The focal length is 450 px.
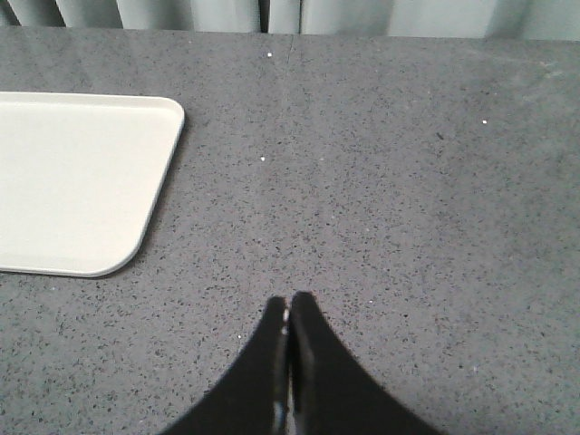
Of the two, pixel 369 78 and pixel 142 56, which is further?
pixel 142 56

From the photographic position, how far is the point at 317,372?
0.078 metres

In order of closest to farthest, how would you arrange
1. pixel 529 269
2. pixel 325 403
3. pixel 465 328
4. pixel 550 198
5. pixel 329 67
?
pixel 325 403 < pixel 465 328 < pixel 529 269 < pixel 550 198 < pixel 329 67

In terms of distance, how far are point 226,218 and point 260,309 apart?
3.64 inches

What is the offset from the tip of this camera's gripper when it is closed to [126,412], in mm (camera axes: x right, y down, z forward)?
(-107, 101, 175)

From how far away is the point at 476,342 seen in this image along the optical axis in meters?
0.314

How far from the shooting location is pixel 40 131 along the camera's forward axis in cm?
46.7

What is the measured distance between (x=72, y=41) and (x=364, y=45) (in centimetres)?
37.4

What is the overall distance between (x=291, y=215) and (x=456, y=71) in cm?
28.2

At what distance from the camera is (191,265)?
1.183ft

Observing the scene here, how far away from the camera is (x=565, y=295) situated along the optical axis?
33.5cm

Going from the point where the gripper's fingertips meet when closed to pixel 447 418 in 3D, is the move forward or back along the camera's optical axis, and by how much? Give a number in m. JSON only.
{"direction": "forward", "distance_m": 0.167}

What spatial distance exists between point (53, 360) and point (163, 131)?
0.782 feet

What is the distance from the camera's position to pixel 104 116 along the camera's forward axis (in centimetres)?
47.9

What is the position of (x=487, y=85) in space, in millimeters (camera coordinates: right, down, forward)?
(222, -135, 499)

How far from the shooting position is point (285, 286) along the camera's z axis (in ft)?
1.133

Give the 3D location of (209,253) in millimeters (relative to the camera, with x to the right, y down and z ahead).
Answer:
(-64, 38, 367)

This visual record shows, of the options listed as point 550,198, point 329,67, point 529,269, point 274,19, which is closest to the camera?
point 529,269

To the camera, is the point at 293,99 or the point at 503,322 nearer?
the point at 503,322

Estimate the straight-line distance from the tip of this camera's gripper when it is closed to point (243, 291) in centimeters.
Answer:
23.3

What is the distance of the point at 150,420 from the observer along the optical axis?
28.8cm

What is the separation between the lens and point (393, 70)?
523 millimetres

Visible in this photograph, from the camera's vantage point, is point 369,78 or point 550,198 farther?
point 369,78

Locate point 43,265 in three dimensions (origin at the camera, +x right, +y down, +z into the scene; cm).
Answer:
(-19.5, 4.7, 36.0)

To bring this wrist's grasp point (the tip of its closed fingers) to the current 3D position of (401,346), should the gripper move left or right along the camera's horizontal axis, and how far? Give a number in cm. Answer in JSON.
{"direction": "right", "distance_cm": 7.7}

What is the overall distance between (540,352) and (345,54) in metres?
0.385

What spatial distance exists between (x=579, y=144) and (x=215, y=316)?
37.9 cm
